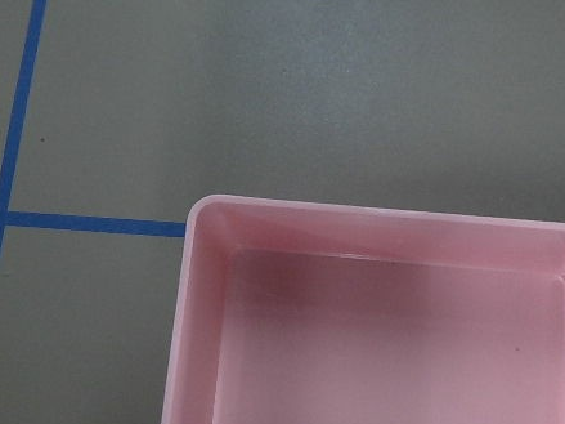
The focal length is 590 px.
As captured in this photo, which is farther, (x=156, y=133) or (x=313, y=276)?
(x=156, y=133)

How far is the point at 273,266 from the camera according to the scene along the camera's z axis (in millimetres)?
395

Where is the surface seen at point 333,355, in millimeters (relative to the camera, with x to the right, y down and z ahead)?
(33, 92, 382)

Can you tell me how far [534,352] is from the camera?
1.243 feet

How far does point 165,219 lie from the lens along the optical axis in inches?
15.99

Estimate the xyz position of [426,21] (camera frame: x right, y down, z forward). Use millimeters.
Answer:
(105, -139, 432)

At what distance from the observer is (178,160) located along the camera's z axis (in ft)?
1.361

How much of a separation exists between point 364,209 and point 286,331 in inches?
4.75

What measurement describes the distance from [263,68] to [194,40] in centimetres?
5.5

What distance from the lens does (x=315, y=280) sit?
393 mm

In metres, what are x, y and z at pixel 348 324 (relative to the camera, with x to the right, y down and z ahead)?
(0.043, 0.073, 0.386)

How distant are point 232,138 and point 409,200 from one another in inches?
5.12

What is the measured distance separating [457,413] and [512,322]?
2.68 inches

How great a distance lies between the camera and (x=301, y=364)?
15.02 inches

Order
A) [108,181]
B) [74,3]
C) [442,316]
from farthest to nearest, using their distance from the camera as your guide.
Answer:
[74,3] → [108,181] → [442,316]

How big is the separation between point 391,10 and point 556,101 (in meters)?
0.133

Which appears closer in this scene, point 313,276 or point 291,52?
point 313,276

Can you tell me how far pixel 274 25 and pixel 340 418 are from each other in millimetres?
276

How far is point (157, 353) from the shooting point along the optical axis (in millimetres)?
387

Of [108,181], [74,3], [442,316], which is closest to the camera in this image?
[442,316]

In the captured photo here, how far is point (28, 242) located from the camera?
0.406 m

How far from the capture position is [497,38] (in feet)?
1.404
